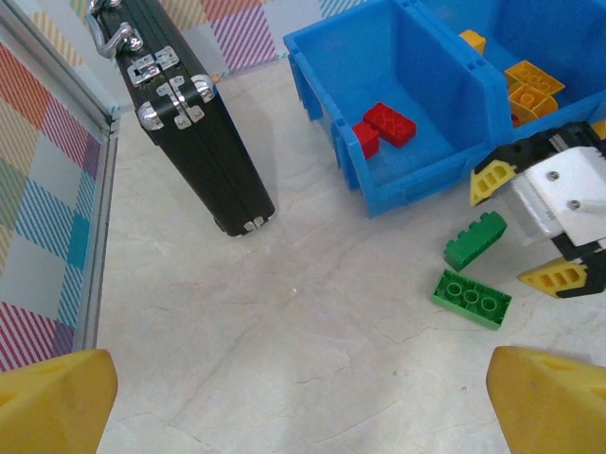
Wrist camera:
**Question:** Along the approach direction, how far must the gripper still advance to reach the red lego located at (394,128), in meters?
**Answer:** about 0.406 m

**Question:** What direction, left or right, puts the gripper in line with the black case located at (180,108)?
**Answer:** left

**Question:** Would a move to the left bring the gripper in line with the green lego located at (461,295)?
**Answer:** nope

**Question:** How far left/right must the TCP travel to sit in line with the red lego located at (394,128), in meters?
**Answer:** right 0.122 m

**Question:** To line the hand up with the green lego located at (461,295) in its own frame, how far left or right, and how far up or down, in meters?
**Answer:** right 0.158 m, then down 0.143 m

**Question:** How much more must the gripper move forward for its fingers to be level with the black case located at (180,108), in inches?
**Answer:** about 8.9 in

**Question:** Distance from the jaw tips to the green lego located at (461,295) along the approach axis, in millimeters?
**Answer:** about 225 mm

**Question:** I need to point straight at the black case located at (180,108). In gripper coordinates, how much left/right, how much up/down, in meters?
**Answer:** left 0.089 m, then up 0.031 m

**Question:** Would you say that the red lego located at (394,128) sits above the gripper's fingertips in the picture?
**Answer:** yep

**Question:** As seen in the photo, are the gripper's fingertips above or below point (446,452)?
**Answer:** above

